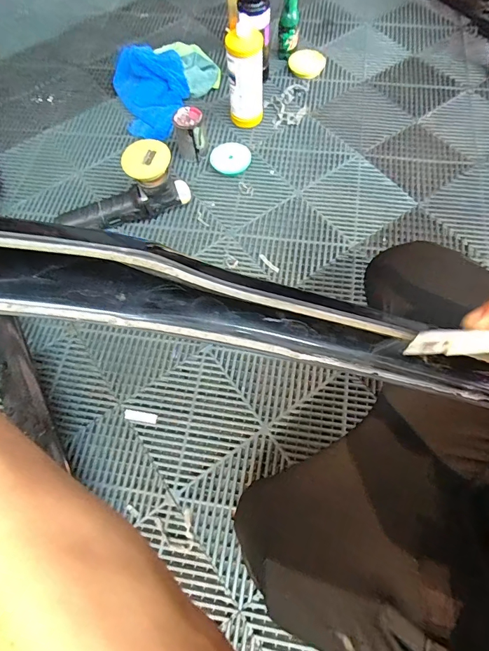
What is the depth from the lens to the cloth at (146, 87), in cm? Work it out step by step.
Opposite edges: (148, 46), (148, 138)
Actual span parallel to the image plane ≈ 24.8 cm
Apparent span = 138 - 46 = 92 px
Focal length ≈ 390 px
Distance = focal length · actual span / apparent span = 390 · 24.8 / 92 = 105.1 cm
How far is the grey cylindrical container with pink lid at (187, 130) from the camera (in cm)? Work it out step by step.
Opposite edges: (186, 105), (192, 160)
Actual span parallel to the image plane ≈ 13.5 cm
Apparent span = √((192 - 186)² + (160 - 105)²) = 55 px
Distance = focal length · actual span / apparent span = 390 · 13.5 / 55 = 95.7 cm
